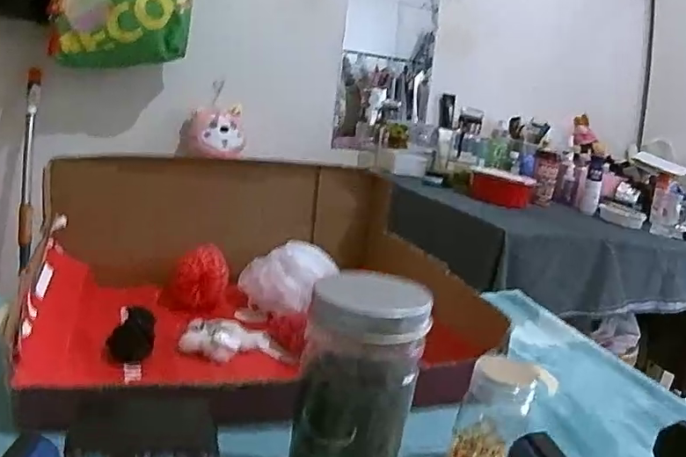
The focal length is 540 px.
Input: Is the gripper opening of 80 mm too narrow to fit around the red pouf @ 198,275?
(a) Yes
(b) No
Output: b
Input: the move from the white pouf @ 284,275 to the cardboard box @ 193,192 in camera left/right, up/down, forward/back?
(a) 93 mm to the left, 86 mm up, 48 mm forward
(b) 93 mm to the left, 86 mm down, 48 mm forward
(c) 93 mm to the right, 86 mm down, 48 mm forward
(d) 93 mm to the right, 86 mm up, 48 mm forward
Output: a
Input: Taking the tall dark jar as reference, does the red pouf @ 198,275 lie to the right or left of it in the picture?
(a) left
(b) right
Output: a
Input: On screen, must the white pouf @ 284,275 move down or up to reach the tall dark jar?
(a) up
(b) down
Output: b
